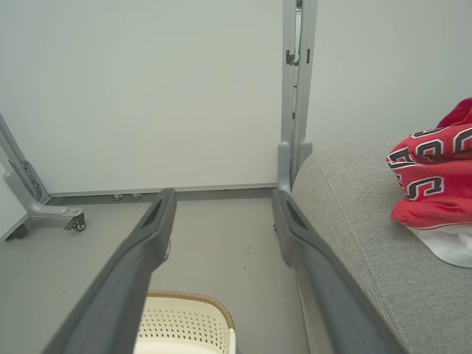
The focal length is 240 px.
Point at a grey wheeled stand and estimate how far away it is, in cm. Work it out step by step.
Location: (39, 210)
Opposite edges: (10, 187), (84, 227)
Size in pixels = sqrt((84 - 10)^2 + (227 - 187)^2) = 84 px
Physical size: about 28.2 cm
Distance from the camera = focal length * physical size / size in pixels = 240 * 28.2 / 84 = 80.6 cm
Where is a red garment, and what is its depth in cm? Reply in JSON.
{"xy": [458, 165], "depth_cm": 23.5}
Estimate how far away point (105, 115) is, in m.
0.786
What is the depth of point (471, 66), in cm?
60.8
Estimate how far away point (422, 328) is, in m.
0.204
